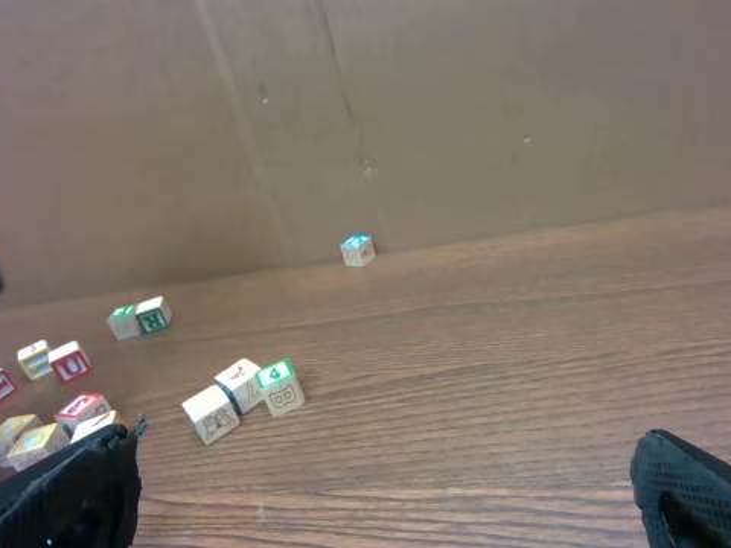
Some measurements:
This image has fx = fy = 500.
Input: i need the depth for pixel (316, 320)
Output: 53.7 centimetres
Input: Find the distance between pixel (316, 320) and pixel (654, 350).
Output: 32.4 centimetres
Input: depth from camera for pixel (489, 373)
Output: 38.4 centimetres
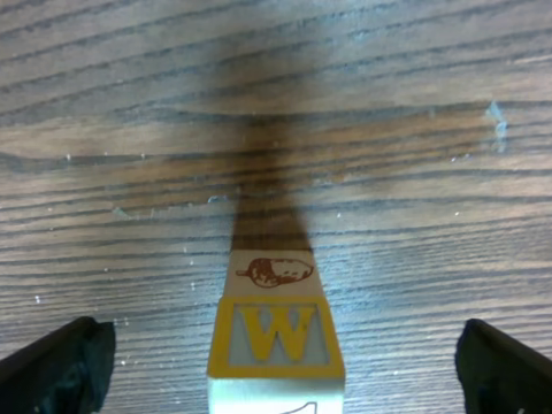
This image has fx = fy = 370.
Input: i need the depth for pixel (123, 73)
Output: 11.1 centimetres
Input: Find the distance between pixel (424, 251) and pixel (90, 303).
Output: 12.6 centimetres
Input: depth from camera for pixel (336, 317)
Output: 14.5 centimetres
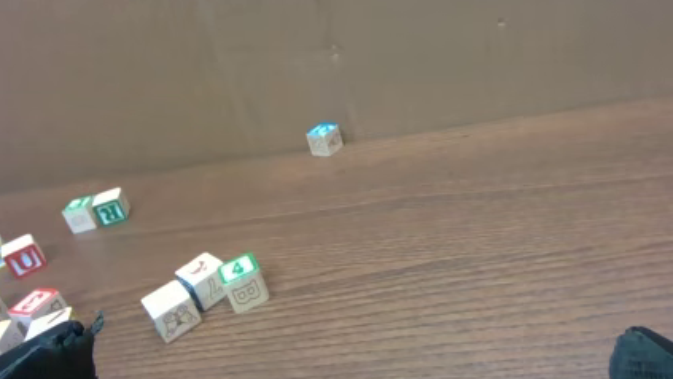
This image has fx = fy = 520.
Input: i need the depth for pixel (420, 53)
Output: 57.8 centimetres
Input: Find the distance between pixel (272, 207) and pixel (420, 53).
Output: 24.0 centimetres
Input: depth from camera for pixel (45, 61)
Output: 71.4 centimetres
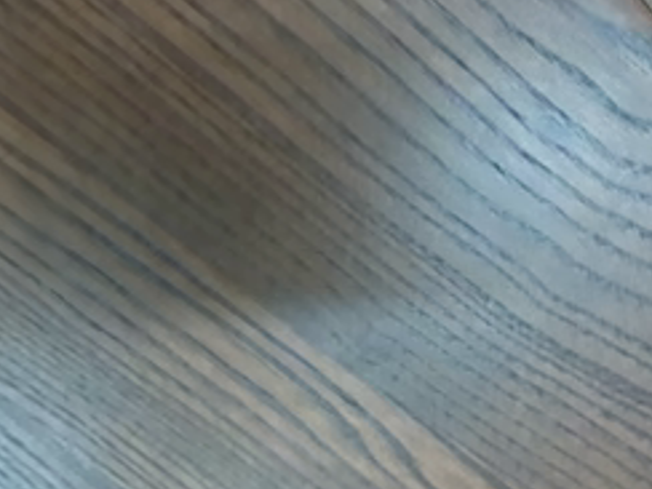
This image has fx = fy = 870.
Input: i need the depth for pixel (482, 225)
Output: 23.5 centimetres
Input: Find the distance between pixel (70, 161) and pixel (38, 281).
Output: 3.5 centimetres
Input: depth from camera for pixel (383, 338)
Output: 24.1 centimetres
